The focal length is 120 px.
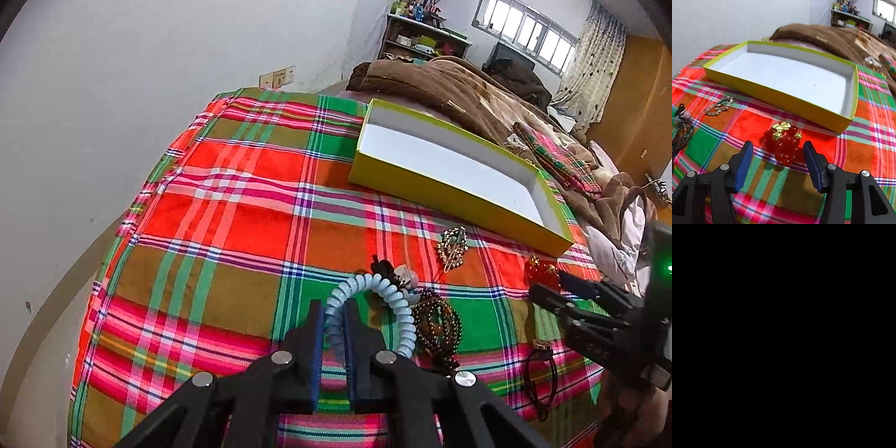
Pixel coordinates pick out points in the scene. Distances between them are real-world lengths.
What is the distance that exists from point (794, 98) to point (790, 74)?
0.319 ft

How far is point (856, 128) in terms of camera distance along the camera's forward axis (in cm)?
14.1

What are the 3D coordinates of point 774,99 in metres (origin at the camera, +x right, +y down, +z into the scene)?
(-0.012, -0.016, 0.152)

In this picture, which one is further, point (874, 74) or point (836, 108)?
point (874, 74)

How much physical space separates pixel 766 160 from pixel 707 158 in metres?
0.073

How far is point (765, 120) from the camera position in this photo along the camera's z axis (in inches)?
5.89

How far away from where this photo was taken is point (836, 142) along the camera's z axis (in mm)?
130

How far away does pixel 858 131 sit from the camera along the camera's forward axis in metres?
0.138

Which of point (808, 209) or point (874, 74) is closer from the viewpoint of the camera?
point (808, 209)

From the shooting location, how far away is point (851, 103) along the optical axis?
14.7cm

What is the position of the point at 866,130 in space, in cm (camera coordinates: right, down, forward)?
(11.8, 2.5, 13.8)

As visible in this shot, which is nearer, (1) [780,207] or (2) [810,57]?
(1) [780,207]

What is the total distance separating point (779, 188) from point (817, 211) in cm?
4.8

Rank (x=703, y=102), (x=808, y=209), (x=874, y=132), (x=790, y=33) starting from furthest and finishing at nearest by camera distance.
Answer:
(x=790, y=33), (x=703, y=102), (x=874, y=132), (x=808, y=209)

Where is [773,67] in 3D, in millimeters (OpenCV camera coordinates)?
(-20, -90, 231)

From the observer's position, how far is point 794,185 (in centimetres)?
10.2

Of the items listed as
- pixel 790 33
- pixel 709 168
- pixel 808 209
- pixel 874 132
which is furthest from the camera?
pixel 790 33

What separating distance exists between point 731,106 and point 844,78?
0.703 ft

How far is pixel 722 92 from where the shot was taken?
184 millimetres

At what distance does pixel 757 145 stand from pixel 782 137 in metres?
0.031

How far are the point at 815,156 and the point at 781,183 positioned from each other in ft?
0.154

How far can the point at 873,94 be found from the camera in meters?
0.188

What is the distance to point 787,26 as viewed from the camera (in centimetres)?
40.5
